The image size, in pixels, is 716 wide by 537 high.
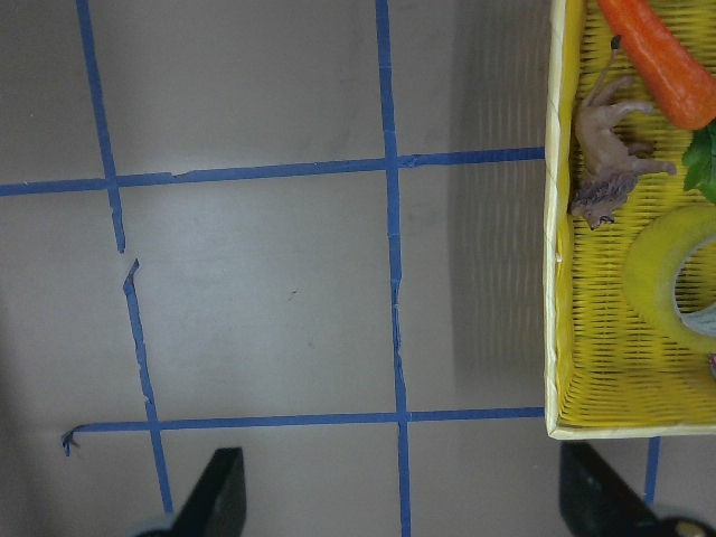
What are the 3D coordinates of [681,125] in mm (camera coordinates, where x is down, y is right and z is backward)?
(-111, 246, -395)

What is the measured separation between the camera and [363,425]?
0.501 meters

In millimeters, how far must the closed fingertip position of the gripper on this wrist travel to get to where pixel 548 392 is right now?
283

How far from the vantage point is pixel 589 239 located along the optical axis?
17.28 inches

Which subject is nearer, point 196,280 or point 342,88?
point 342,88

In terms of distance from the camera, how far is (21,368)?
50.5 cm

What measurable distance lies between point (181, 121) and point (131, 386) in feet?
0.845

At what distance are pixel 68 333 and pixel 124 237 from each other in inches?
4.50

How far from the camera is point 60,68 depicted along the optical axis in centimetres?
43.3

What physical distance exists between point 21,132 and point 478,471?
20.49 inches

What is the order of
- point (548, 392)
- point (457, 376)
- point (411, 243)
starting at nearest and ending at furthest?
point (548, 392)
point (411, 243)
point (457, 376)

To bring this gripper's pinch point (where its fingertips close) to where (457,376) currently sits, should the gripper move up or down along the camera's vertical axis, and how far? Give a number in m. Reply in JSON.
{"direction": "down", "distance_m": 0.041}

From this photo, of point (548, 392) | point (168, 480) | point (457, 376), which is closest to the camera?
point (548, 392)

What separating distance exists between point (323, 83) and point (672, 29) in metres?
0.275

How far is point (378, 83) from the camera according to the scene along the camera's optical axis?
1.390 feet

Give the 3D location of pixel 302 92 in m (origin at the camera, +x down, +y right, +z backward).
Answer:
(-0.147, -0.047, -0.428)

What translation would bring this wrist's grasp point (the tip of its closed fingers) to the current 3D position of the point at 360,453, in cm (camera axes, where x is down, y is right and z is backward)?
(12.2, -1.1, -34.9)

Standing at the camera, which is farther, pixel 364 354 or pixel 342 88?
pixel 364 354

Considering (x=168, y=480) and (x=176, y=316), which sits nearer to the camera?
(x=176, y=316)

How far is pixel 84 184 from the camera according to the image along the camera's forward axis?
0.456 m

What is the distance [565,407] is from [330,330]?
210mm

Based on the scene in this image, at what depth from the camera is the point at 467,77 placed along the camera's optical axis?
16.51 inches

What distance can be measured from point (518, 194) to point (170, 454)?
41.7 centimetres

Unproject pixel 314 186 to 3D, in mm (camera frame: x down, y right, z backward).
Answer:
(-73, -38, -447)

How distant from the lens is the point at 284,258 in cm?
46.4

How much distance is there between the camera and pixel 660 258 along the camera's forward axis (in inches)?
15.63

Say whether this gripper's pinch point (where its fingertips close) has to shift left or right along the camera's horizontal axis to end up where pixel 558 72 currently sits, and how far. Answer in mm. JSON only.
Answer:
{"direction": "right", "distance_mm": 120}
